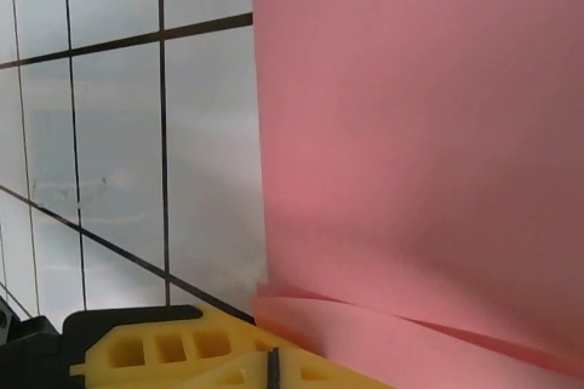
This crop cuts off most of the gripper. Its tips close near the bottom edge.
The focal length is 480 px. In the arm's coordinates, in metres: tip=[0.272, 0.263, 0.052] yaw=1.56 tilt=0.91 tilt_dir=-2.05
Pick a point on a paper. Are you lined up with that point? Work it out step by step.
Paper: pixel (453, 55)
Going straight down, the gripper lands at: (400, 323)
Gap right in the image ≈ 0.014 m
Gap up in the image ≈ 0.063 m
Image right, in the arm's axes = (cos(yaw), sin(yaw)) = (cos(1.56), sin(1.56)) = (0.011, 1.000)
Image up, in the arm's axes = (-sin(yaw), cos(yaw)) = (-1.000, 0.011)
Move = gap right × image right + gap up × image up = 0.014 × (0.011, 1.000) + 0.063 × (-1.000, 0.011) = (-0.063, 0.015) m
New position = tip + move = (0.272, 0.263) + (-0.063, 0.015) = (0.209, 0.278) m
Length of the move = √((-0.063)² + 0.015²) = 0.065 m
Lined up (within 0.02 m)? 0.065 ≥ 0.02, so no
